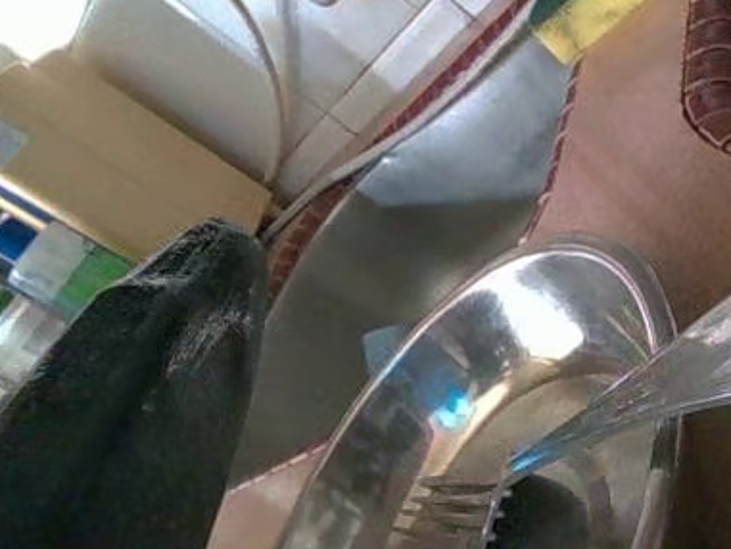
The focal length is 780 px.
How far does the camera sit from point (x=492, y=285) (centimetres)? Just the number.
20.6
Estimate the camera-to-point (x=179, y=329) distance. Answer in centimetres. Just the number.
7.6
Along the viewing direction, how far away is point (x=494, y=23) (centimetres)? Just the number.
53.0
